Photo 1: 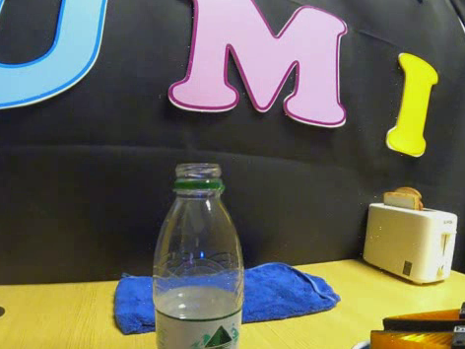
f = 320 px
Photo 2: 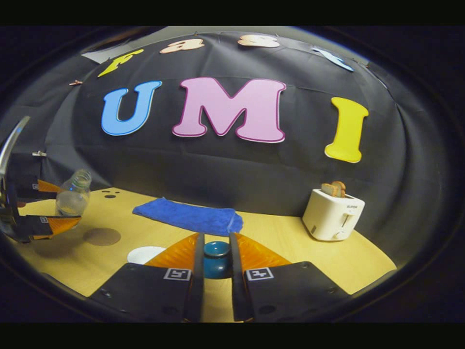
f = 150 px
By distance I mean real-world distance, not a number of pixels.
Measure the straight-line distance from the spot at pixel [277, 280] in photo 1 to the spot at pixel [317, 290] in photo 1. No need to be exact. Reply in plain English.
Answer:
The distance separating the spot at pixel [277, 280] in photo 1 and the spot at pixel [317, 290] in photo 1 is roughly 74mm.
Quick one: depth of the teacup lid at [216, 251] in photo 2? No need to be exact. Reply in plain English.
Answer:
The camera sees the teacup lid at [216, 251] in photo 2 at a depth of 106mm.
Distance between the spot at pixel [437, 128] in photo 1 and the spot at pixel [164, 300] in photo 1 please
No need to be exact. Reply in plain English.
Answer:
The Euclidean distance from the spot at pixel [437, 128] in photo 1 to the spot at pixel [164, 300] in photo 1 measures 904mm.
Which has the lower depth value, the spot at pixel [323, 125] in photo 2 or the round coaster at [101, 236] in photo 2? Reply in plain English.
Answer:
Of the round coaster at [101, 236] in photo 2 and the spot at pixel [323, 125] in photo 2, the one nearer the lens is the round coaster at [101, 236] in photo 2.
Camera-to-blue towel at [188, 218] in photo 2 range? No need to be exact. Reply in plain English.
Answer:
From the look of it, the blue towel at [188, 218] in photo 2 is 401mm from the camera.
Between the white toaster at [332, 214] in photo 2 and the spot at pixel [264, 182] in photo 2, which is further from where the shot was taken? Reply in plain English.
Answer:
Ranking the spot at pixel [264, 182] in photo 2 and the white toaster at [332, 214] in photo 2 by depth, the farther comes out as the spot at pixel [264, 182] in photo 2.
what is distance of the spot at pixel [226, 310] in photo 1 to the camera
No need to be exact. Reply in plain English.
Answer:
The estimated depth of the spot at pixel [226, 310] in photo 1 from the camera is 173mm.
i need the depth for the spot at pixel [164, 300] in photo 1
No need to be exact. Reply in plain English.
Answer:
The estimated depth of the spot at pixel [164, 300] in photo 1 from the camera is 173mm.
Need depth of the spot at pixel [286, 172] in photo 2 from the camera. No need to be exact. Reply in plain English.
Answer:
From where the picture was taken, the spot at pixel [286, 172] in photo 2 is about 475mm away.
